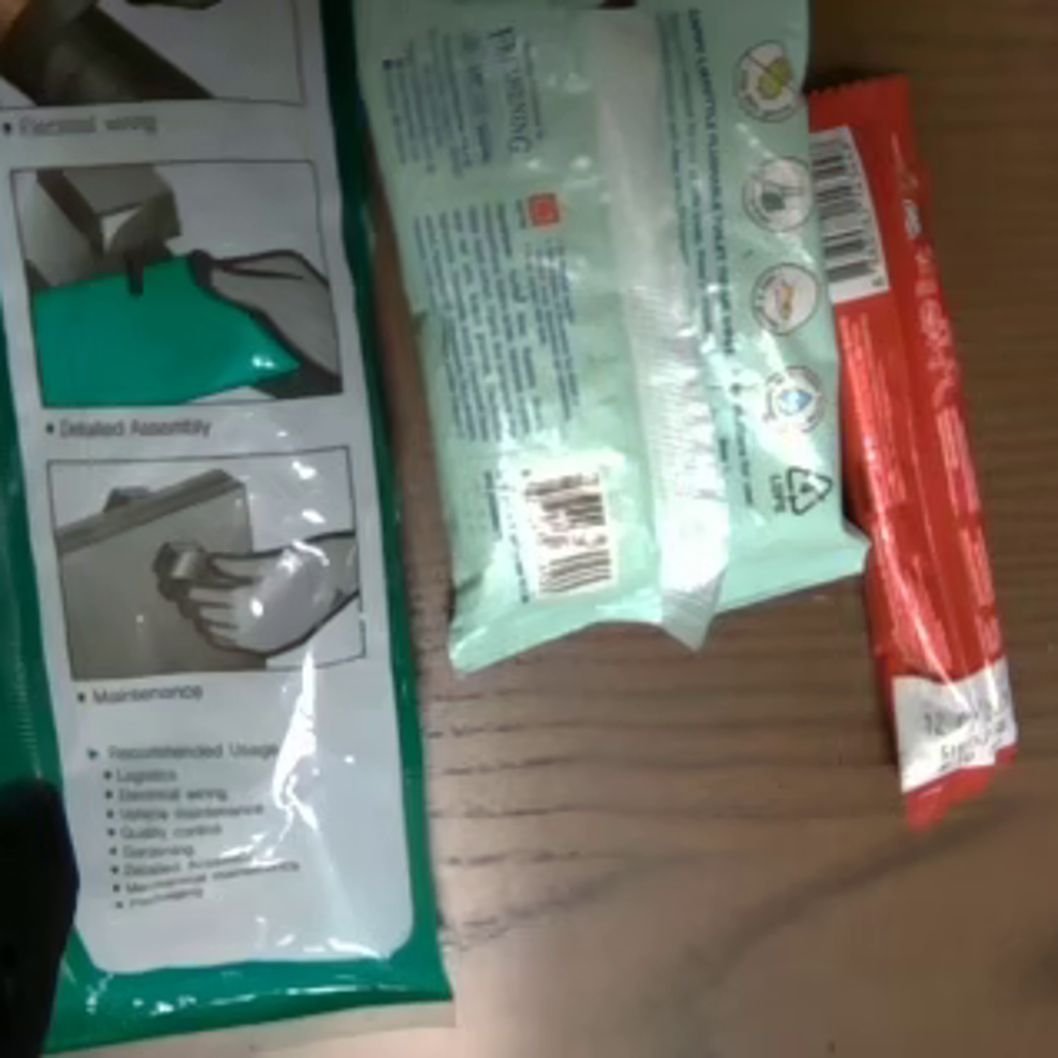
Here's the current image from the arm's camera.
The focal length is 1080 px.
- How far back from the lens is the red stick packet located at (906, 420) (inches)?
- 8.4 inches
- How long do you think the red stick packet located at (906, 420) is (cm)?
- 15.4 centimeters
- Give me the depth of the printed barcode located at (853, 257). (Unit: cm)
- 20.3 centimeters
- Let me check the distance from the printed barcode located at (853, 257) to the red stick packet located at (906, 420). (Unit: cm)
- 3.5 centimeters
